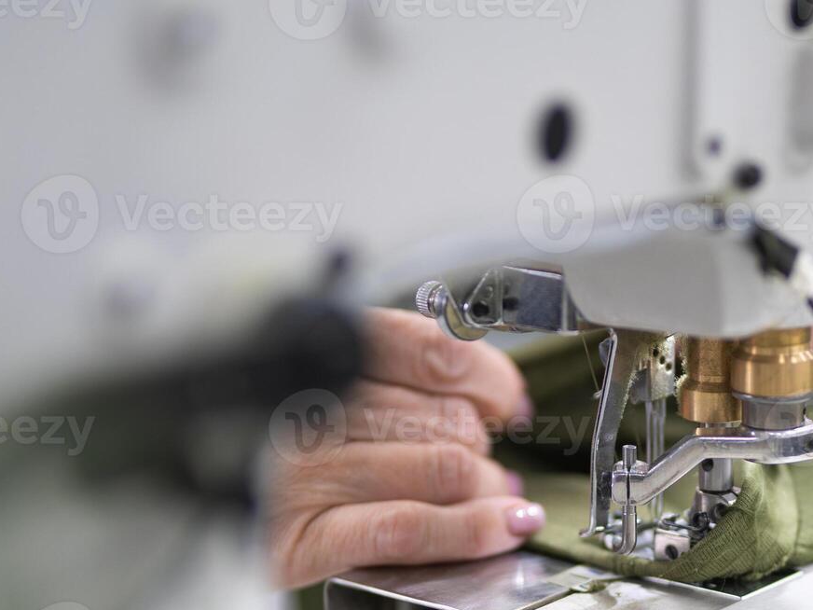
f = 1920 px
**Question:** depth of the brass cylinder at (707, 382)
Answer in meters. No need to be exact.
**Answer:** 0.51

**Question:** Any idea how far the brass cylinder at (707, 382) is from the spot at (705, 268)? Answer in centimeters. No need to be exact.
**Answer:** 6

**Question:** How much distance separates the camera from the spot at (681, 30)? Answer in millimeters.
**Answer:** 431

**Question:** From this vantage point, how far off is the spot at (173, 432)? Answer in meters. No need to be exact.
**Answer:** 0.40

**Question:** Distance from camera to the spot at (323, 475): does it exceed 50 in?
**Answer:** No

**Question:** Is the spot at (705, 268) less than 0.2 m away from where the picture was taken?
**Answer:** No

